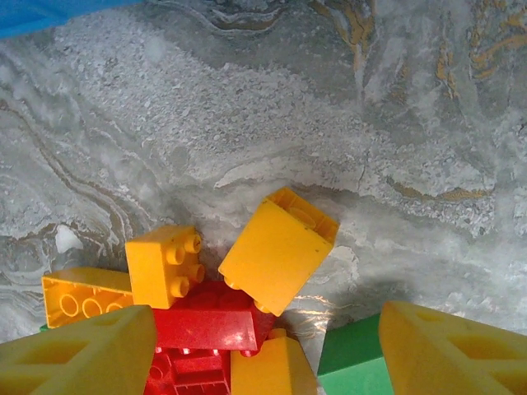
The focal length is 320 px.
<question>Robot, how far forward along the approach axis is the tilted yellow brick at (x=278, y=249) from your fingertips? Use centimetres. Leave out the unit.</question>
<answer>3.3</answer>
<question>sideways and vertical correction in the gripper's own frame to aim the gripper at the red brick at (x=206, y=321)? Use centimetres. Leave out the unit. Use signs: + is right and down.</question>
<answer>(-2.6, 3.6)</answer>
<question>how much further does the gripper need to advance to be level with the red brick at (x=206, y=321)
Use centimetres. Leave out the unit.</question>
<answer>3.4</answer>
